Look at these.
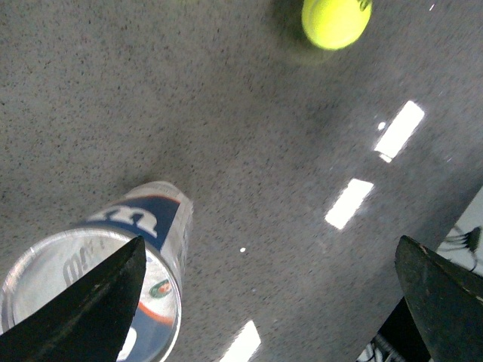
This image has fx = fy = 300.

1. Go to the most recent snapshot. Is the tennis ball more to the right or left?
right
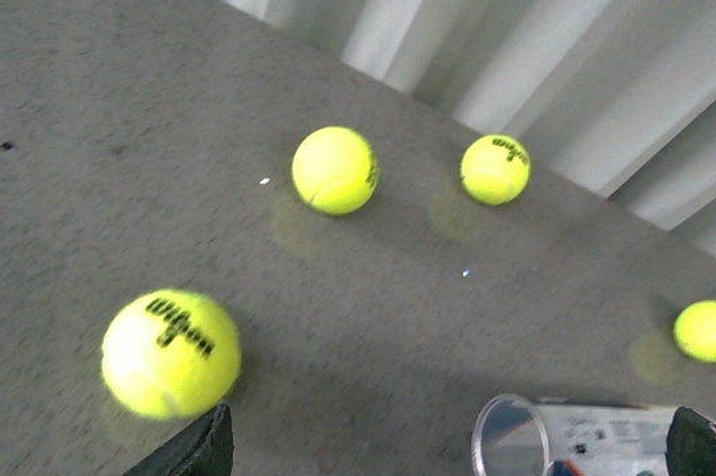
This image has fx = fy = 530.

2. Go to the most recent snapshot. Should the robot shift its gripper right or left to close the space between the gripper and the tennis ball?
left
